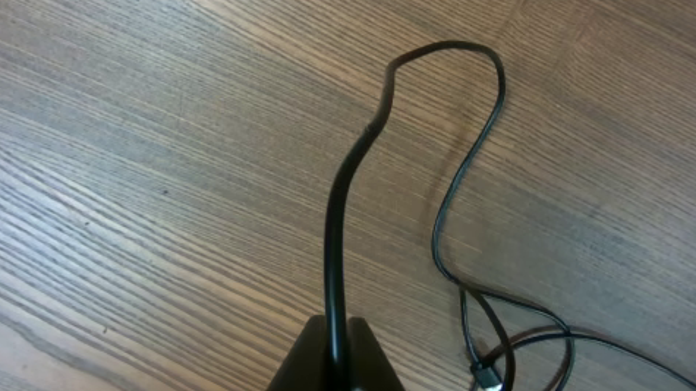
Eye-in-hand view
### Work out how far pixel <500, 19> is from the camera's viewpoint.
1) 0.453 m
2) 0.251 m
2) 0.251 m

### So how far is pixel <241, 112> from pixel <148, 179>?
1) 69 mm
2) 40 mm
1) 69 mm

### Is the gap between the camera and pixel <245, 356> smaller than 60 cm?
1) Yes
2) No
1) Yes

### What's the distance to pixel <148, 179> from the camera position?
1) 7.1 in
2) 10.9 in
2) 10.9 in

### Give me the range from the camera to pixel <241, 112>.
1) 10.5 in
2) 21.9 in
1) 10.5 in

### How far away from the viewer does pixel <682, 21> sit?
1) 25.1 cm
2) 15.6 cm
1) 25.1 cm

